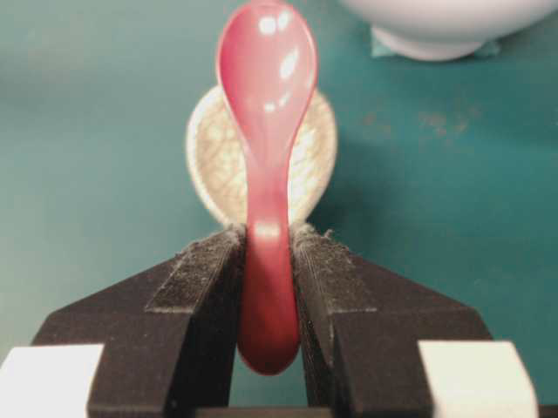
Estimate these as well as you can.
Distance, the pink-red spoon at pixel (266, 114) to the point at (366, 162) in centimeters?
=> 10.8cm
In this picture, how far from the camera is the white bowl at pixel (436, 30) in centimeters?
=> 25.0cm
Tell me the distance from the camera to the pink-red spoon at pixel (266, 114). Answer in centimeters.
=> 16.9cm
